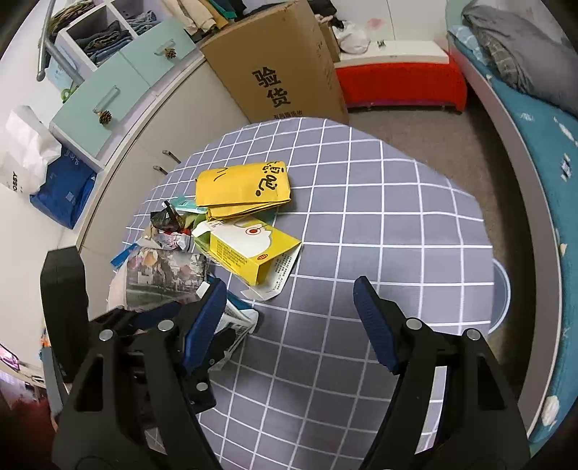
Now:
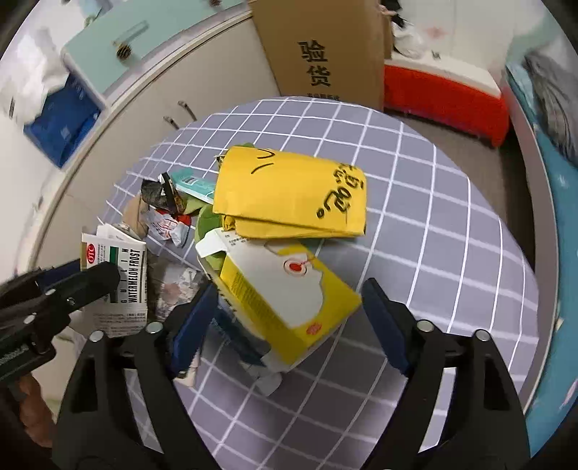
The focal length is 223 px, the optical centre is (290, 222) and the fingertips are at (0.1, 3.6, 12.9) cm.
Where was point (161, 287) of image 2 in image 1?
[177, 270]
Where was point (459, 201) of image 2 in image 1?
[373, 160]
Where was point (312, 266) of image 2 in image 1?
[265, 229]
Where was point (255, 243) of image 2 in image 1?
[227, 224]
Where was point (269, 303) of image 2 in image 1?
[235, 249]
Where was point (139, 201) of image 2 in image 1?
[150, 228]
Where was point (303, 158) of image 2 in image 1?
[245, 165]
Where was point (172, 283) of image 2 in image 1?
[184, 265]
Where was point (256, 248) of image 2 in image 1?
[229, 226]
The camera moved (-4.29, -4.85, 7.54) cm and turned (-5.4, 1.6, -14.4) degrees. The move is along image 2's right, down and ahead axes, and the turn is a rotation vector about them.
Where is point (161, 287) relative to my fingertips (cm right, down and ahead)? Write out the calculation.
Match in image 1: (177, 270)
Lens distortion: too large to triangulate
Depth by eye: about 14.0 cm
Right of the camera: about -9.6 cm
Down from the camera: about 4.8 cm
From the fingertips = (right, down, depth) - fingertips = (-9.6, 4.8, 14.0) - (0.1, 3.6, 12.9) = (-9.7, 1.2, 1.1) cm
Would the fingertips close on that exact spot? no
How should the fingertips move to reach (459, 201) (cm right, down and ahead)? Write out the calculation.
Match in image 1: (373, 160)
Lens distortion: too large to triangulate
Depth by eye: about 15.2 cm
Right of the camera: about 14.6 cm
Down from the camera: about -1.9 cm
From the fingertips = (right, down, depth) - fingertips = (14.6, -1.9, 15.2) - (0.1, 3.6, 12.9) = (14.5, -5.5, 2.3) cm
Would the fingertips close on that exact spot? no
